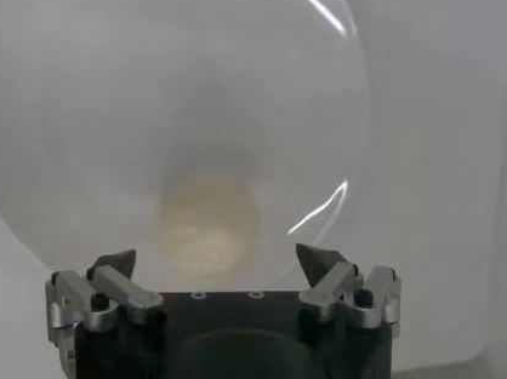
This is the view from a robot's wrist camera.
Q1. the pale baozi how wide
A1. ~0.085m

